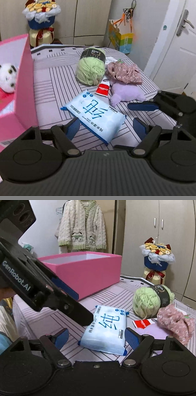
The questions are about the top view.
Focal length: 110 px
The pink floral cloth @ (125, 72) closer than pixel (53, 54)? yes
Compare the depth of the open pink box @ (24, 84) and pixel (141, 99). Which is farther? pixel (141, 99)
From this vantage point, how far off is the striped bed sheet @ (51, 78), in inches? about 11.9 inches
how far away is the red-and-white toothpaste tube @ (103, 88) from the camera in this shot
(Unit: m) about 0.300 meters
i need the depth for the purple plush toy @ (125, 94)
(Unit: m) about 0.267 meters
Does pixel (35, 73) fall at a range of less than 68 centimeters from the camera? yes
